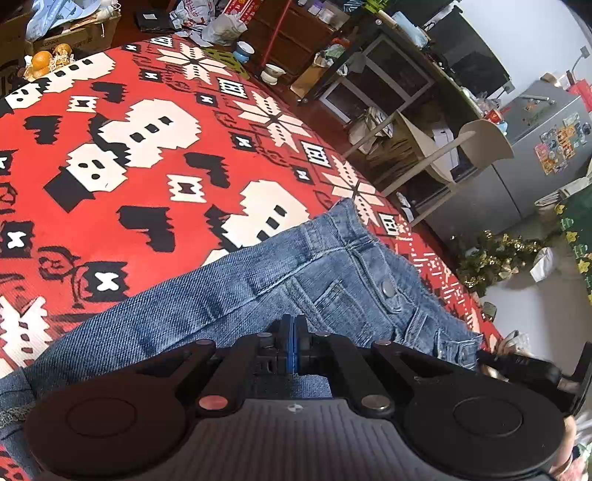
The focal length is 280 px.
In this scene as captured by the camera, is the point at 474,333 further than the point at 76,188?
Yes

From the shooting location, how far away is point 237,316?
156 millimetres

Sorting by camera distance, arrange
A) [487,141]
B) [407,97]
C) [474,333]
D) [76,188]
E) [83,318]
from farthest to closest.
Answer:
1. [407,97]
2. [487,141]
3. [474,333]
4. [76,188]
5. [83,318]

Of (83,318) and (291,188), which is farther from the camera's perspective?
(291,188)

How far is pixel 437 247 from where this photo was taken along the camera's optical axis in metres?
1.637

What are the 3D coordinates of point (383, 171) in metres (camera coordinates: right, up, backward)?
(0.505, 0.492, -1.462)

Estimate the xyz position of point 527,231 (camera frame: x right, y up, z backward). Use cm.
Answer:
(144.7, 16.9, -125.5)

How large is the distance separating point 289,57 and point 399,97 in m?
0.739

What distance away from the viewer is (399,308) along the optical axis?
9.48 inches

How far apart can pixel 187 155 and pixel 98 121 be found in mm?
85

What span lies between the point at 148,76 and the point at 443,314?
439 mm

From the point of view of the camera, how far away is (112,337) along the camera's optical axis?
11.0 centimetres

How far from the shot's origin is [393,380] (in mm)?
74

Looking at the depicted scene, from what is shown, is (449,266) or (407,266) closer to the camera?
(407,266)

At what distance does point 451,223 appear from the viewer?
1.586m

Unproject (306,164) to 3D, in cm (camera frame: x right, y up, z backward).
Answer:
(1.2, 10.0, -28.4)

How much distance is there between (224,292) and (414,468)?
0.448ft

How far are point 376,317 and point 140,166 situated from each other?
0.726 ft

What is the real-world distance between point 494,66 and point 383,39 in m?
0.808

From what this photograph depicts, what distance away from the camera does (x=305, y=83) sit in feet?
4.600

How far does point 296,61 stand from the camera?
4.352ft

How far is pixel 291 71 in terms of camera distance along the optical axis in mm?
1384

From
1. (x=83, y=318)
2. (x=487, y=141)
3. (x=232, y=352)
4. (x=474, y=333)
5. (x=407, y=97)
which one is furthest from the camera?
(x=407, y=97)
